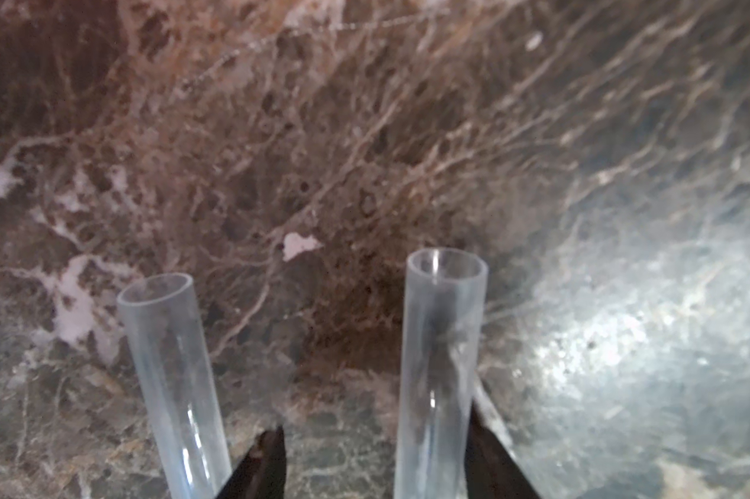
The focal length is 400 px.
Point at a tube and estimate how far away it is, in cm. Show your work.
Pixel: (444, 297)
Endpoints: (399, 415), (468, 421)
Apparent size = sqrt((468 - 399)^2 + (421 - 415)^2) = 69 px
Real size ≈ 1.6 cm
Distance = focal length * real size / apparent size = 400 * 1.6 / 69 = 9.3 cm
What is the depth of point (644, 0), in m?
0.067
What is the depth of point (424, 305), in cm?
8.7
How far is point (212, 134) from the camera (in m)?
0.086
